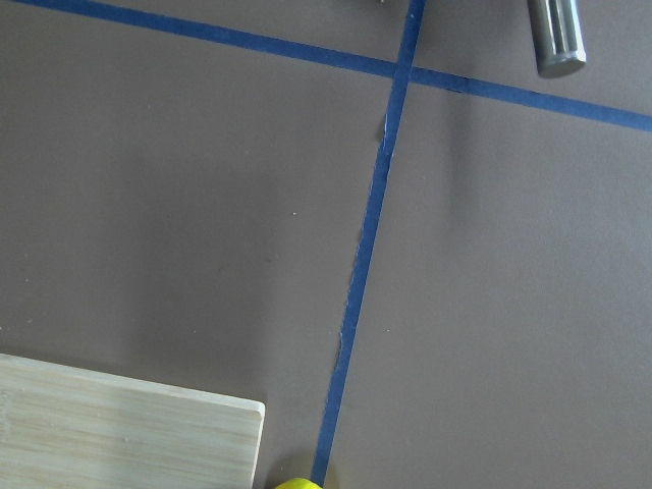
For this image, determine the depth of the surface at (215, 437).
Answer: About 31.5 cm
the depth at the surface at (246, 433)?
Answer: About 31.5 cm
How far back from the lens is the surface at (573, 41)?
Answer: About 19.6 cm
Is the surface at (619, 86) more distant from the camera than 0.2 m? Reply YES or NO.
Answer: YES
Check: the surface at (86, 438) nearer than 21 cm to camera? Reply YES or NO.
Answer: NO
